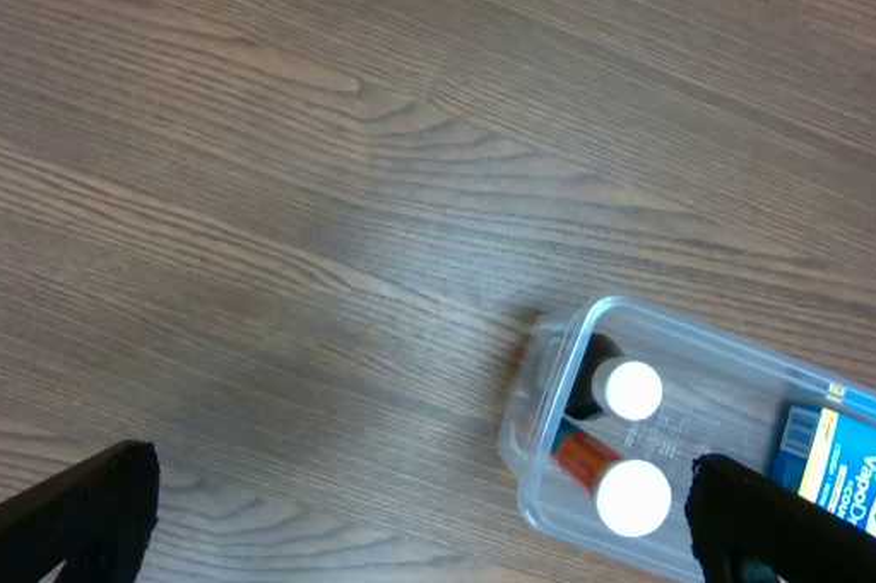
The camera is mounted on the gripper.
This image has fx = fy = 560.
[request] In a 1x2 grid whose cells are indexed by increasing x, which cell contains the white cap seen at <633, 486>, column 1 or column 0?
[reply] Column 1
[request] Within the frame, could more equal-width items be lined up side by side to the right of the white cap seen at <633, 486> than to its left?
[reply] No
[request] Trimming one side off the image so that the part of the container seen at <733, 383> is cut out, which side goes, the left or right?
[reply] Right
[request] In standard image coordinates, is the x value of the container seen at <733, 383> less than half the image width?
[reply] No
